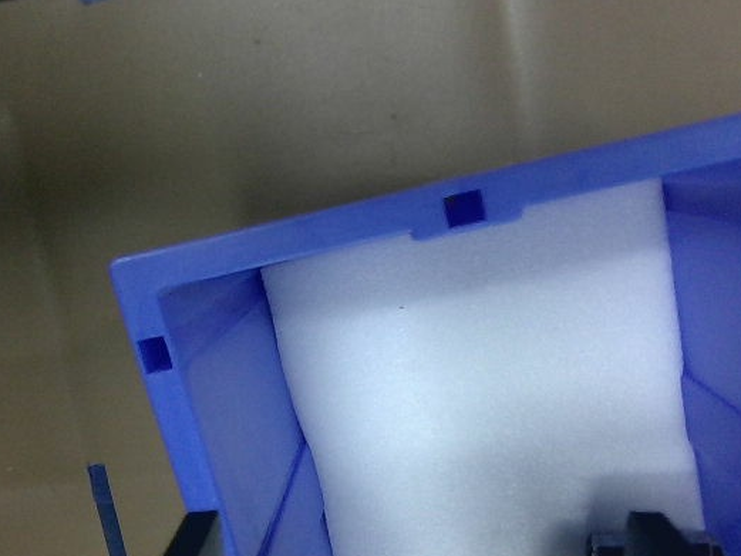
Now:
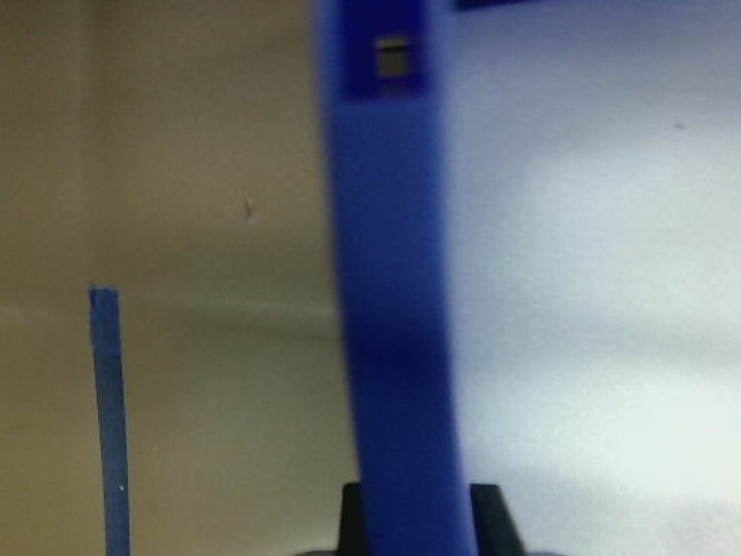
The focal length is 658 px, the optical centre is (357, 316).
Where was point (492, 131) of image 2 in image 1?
[300, 354]
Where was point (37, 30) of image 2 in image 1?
[48, 349]
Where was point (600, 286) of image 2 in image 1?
[388, 428]
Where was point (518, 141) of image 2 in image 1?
[316, 356]
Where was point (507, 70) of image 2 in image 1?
[298, 320]
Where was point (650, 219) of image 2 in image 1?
[403, 384]
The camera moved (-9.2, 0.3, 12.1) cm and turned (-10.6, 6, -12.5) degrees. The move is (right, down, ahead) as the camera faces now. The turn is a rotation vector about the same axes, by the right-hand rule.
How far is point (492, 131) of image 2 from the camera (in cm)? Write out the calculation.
In image 1: (300, 354)
Lens distortion: small
With the camera's turn undone = (300, 354) rotated by (10.6, -6, 12.5) degrees = (236, 211)
Disparity in x = 236 - 492 = -256 px
Pixels from centre = 236 - 357 = -121 px
Depth = (focal length * move right - pixels from centre * move ahead) / disparity = (658 * (-9.2) - (-121) * 12.1) / (-256) = (-6053.6 - (-1464.1)) / (-256) = -4589.5 / (-256) = 17.9 cm
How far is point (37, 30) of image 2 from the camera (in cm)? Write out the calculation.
In image 1: (48, 349)
Lens distortion: small
With the camera's turn undone = (48, 349) rotated by (10.6, -6, 12.5) degrees = (-33, 145)
Disparity in y = 145 - 30 = 115 px
Pixels from centre = 145 - 316 = -171 px
Depth = (focal length * move down - pixels from centre * move ahead) / disparity = (658 * 0.3 - (-171) * 12.1) / 115 = (197.4 - (-2069.1)) / 115 = 2266.5 / 115 = 19.7 cm
